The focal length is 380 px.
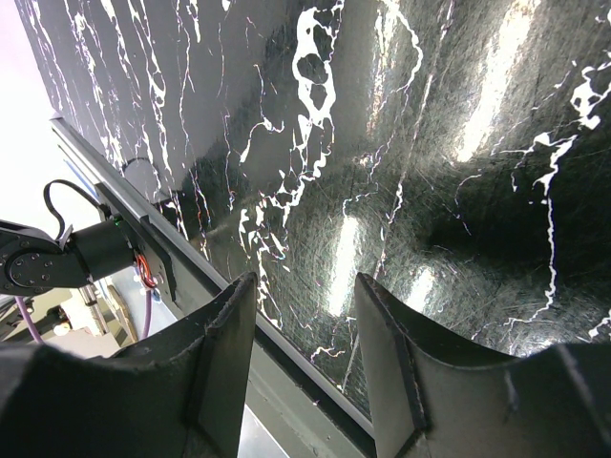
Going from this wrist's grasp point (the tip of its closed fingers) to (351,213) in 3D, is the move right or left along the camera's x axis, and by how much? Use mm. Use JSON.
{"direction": "right", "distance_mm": 21}

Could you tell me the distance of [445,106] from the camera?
11.6cm

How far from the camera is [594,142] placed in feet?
0.301

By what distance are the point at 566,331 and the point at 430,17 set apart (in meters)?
0.104

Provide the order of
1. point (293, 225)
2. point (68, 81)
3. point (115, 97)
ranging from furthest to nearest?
point (68, 81), point (115, 97), point (293, 225)

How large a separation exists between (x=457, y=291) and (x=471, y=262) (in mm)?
15

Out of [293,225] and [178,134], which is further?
[178,134]

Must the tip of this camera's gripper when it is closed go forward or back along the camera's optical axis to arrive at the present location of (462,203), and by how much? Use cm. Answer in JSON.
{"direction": "back", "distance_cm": 2.5}

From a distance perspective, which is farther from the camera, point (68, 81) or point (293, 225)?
point (68, 81)

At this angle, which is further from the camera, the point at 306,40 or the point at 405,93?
the point at 306,40

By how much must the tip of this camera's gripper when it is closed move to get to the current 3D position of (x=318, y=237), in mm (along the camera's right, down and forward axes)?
(6, -17, 41)

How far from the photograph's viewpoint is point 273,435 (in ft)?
1.184

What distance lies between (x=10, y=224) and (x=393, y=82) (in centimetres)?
42.0

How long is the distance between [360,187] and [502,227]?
5.8 centimetres

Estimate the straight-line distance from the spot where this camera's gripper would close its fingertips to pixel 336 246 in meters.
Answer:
0.039

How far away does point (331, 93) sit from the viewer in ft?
0.485

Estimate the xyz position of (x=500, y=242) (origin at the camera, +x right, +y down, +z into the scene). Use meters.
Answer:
(0.062, 0.003, 0.120)

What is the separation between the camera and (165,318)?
20.18 inches

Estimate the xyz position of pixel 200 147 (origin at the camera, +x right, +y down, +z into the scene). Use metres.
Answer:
(-0.072, -0.057, 0.249)

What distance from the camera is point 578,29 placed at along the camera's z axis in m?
0.086

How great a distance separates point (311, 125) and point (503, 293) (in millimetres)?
101

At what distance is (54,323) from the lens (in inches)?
49.62

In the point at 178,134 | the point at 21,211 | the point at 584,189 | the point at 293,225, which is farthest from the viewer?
the point at 21,211

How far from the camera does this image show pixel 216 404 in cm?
8.6

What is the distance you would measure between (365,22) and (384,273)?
0.099m

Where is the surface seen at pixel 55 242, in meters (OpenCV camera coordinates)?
(-0.273, 0.010, 0.399)

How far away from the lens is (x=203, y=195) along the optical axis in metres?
0.274
